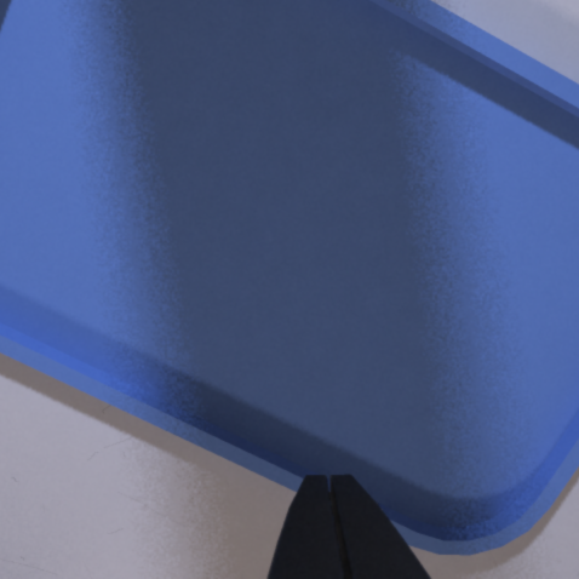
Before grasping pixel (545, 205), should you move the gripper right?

yes

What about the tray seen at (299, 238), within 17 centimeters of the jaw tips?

yes

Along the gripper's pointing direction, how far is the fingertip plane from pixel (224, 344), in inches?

4.7 inches

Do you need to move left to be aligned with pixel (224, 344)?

yes

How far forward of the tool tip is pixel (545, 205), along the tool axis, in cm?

11.5 centimeters

